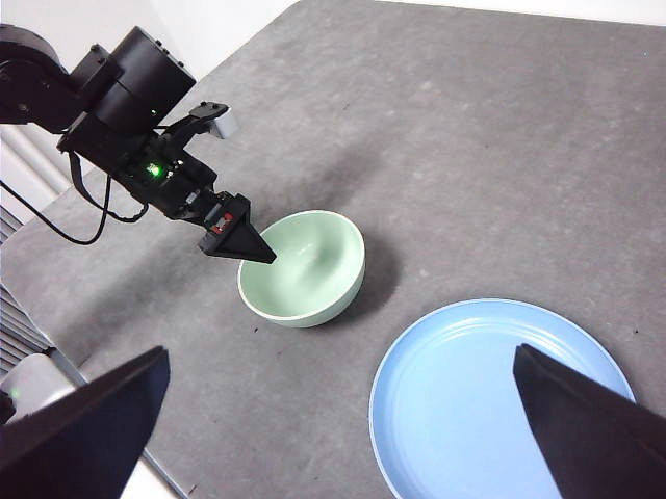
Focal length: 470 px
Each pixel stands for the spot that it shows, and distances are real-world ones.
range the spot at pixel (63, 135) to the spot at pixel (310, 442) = 32.2 cm
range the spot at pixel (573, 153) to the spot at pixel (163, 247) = 51.7 cm
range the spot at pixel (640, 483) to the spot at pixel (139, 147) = 38.8 cm
